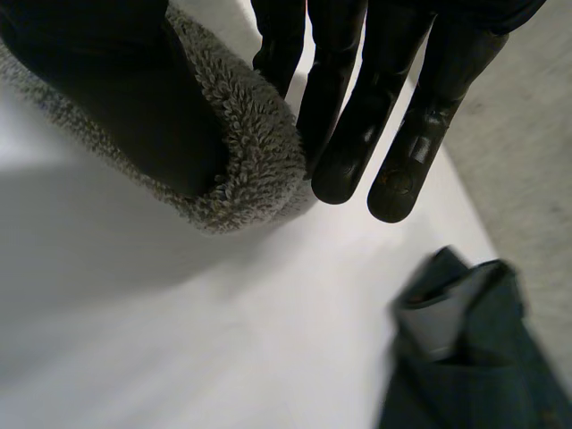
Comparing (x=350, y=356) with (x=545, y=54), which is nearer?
(x=350, y=356)

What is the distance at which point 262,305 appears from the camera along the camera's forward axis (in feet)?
0.674

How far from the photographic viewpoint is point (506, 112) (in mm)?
551

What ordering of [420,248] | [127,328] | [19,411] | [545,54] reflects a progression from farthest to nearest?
[545,54]
[420,248]
[127,328]
[19,411]

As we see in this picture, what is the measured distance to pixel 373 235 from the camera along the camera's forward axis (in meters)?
0.324

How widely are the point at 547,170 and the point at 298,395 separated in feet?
1.798

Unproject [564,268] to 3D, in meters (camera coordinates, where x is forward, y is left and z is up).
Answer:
(0.554, -0.447, -0.090)

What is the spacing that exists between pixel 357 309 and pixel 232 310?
116 mm

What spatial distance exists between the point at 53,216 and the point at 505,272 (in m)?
0.361

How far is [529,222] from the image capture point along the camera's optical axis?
22.35 inches

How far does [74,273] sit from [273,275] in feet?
0.367

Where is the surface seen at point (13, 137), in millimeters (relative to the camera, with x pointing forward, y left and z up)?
(146, 113, 31)

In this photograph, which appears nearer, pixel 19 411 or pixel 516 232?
pixel 19 411

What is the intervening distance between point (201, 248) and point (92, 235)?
0.054 m

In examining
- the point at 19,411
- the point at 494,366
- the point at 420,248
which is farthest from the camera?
the point at 420,248

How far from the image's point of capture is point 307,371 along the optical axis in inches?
8.34

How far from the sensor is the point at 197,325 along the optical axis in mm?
173

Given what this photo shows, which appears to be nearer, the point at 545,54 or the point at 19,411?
the point at 19,411

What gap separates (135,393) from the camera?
0.144 meters

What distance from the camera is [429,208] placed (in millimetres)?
450

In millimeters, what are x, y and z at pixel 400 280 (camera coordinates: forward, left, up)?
(330, -111, -64)

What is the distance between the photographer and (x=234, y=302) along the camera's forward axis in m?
0.192

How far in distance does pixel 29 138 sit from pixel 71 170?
2.1cm
